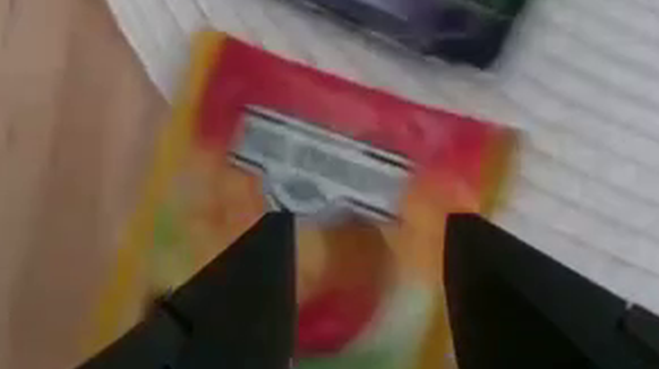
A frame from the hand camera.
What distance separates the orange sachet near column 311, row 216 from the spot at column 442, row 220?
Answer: 23 mm
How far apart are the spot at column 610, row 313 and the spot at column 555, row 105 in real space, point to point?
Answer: 62 mm
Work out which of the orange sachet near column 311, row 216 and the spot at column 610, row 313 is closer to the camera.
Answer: The spot at column 610, row 313
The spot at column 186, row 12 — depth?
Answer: 146 mm
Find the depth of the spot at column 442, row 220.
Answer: 128 mm
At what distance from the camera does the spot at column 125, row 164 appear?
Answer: 145 mm
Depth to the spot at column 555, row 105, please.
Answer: 129 mm
